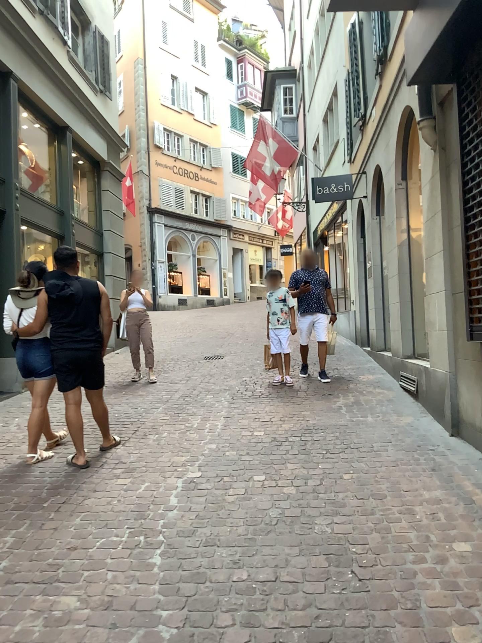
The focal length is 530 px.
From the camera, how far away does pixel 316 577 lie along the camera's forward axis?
7.60ft

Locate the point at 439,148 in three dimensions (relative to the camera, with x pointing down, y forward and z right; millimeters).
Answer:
(-1310, 4215, 1571)

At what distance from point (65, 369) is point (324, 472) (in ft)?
6.67

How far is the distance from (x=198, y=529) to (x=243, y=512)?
30 cm

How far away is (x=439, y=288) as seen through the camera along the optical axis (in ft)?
14.3

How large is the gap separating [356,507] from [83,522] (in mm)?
1525

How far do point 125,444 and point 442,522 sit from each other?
2567mm

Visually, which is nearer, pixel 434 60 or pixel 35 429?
pixel 434 60

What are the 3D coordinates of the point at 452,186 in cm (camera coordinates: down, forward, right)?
(-99, 413, 164)

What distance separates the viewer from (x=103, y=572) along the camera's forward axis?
244 cm

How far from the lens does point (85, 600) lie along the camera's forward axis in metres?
2.24

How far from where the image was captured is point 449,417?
428 cm

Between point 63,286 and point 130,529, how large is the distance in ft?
6.27

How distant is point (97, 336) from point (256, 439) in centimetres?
151

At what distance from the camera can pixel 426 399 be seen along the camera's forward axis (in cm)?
476

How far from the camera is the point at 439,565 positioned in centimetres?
236

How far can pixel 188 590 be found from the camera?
2.27 meters

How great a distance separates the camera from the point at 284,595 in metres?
2.21

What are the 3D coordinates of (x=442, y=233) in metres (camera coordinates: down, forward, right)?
(-0.65, 4.28, 1.61)
